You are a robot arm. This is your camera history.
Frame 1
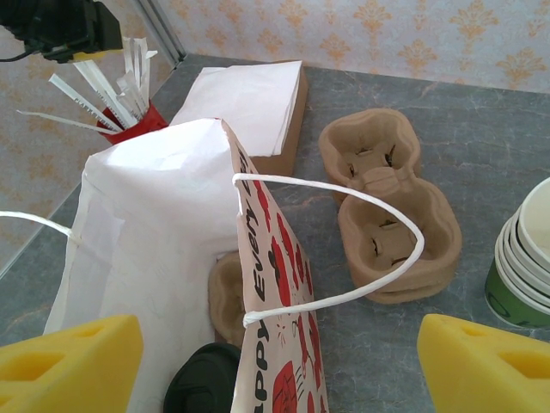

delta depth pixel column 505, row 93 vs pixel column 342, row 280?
7.8 cm
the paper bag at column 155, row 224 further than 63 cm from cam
no
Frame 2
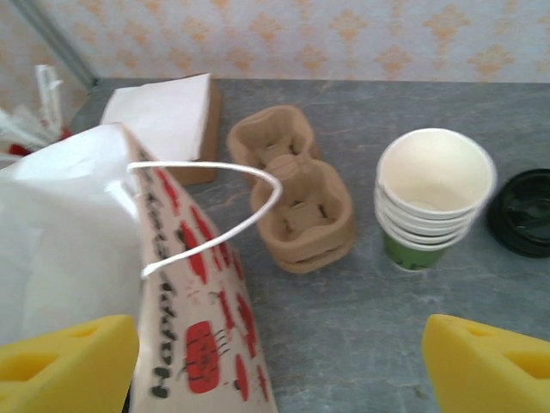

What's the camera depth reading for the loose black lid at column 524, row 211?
37.5 cm
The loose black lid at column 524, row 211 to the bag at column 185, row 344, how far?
38.3 cm
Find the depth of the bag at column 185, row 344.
20.2 cm
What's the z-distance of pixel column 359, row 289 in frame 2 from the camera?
41.4 cm
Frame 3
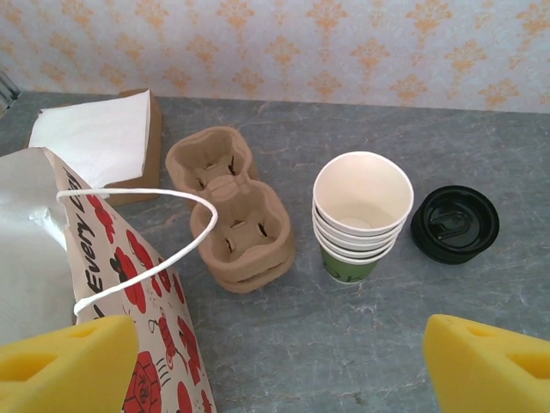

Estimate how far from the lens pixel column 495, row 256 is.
43.7 cm
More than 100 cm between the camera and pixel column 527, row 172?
no
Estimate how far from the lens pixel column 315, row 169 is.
54.2 cm
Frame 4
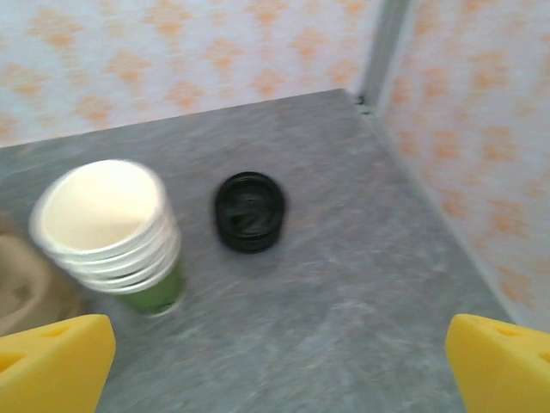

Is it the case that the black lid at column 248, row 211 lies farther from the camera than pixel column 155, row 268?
yes
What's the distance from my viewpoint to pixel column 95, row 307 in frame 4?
37.8 cm
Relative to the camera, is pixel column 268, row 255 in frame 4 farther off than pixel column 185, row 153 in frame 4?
no
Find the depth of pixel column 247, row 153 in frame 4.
53.0 cm
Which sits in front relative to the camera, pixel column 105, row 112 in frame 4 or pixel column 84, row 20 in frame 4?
pixel column 84, row 20 in frame 4
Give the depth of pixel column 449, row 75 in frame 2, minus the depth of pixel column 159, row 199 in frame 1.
25.5 cm
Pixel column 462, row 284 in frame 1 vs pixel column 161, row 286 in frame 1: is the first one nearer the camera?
no
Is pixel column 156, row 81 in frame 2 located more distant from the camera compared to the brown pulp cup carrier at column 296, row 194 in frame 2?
yes
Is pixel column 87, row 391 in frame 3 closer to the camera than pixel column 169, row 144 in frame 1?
yes
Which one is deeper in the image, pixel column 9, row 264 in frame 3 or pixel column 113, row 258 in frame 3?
pixel column 9, row 264 in frame 3
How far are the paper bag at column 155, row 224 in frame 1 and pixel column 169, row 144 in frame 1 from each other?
9.3 cm
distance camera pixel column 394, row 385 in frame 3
37.0 cm
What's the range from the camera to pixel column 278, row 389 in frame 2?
37.7 cm
